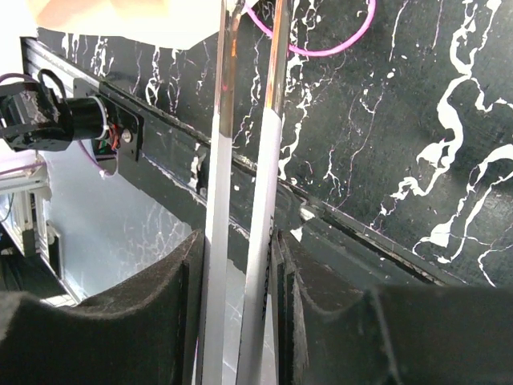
Depth-wise, along the approach, the cream paper bag at column 164, row 23 lies in front of the fingers by 198 mm.
To line up with the cream paper bag at column 164, row 23, the gripper must shift left.
